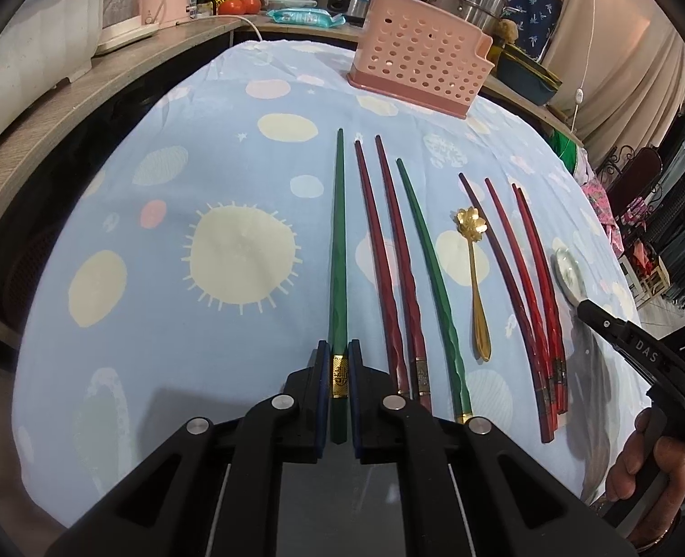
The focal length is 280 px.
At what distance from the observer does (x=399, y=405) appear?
7.1 cm

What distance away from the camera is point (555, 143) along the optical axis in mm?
724

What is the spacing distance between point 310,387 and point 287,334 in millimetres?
51

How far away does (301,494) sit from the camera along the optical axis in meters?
0.094

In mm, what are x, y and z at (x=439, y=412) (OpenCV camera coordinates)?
(50, 69, 126)

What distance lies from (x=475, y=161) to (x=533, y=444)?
27.2 cm

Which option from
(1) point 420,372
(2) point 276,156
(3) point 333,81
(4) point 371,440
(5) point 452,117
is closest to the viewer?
(4) point 371,440

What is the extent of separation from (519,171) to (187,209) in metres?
0.366

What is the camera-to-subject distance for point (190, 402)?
0.103 metres

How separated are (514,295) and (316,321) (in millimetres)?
142

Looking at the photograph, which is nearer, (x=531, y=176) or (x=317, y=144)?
(x=317, y=144)

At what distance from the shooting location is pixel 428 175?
22.2 centimetres

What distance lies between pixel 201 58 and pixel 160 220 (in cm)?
40.9

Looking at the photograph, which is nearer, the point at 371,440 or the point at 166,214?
the point at 371,440

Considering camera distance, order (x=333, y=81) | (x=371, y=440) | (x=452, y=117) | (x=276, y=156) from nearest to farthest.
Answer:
(x=371, y=440)
(x=276, y=156)
(x=333, y=81)
(x=452, y=117)

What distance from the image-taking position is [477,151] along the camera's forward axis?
274 millimetres

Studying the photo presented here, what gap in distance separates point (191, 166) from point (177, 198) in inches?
1.34

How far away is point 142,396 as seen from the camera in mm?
97

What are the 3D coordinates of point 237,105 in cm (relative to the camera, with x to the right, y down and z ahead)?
(-10.2, -16.8, 21.9)

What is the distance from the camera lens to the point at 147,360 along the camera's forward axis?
0.105 metres

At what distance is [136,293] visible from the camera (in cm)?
11.9

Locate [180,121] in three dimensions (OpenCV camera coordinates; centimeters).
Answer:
(-14.9, -14.4, 19.4)

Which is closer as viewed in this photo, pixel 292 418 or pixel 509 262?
pixel 292 418
